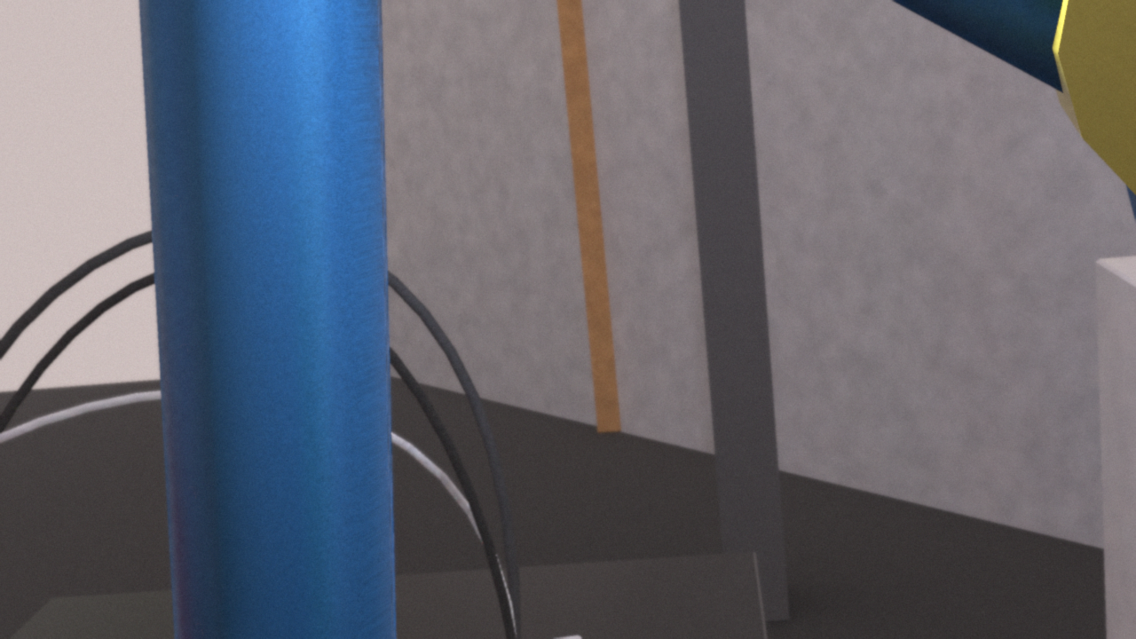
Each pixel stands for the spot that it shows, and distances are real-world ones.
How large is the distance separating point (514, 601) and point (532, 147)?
3.326 metres

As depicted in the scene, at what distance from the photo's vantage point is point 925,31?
3.078 meters

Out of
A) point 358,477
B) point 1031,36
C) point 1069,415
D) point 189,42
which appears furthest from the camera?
point 1069,415

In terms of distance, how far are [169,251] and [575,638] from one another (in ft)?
1.626

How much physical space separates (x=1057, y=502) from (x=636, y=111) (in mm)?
1414

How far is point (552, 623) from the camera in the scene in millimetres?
1094

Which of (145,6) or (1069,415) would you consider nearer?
(145,6)

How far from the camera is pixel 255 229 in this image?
51.1 cm

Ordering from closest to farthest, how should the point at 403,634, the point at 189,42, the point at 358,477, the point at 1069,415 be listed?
the point at 189,42 → the point at 358,477 → the point at 403,634 → the point at 1069,415

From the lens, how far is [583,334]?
164.49 inches

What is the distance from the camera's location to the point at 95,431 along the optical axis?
4.697 meters

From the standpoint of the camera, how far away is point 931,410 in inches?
128.25

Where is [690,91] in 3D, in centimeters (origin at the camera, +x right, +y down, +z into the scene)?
(20.7, -38.3, 260.3)

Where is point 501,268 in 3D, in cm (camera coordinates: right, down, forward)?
(-18.9, -14.6, 442.7)

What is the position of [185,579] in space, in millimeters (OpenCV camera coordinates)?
(-137, 93, 553)

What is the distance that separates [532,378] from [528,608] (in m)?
3.290

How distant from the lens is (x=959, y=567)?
295.7 centimetres

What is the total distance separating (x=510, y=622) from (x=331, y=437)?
40.1 centimetres

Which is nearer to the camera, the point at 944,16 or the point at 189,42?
the point at 944,16

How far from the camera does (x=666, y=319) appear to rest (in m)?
3.887

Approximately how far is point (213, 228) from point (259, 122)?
0.039 meters

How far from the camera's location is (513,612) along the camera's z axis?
92.9 centimetres
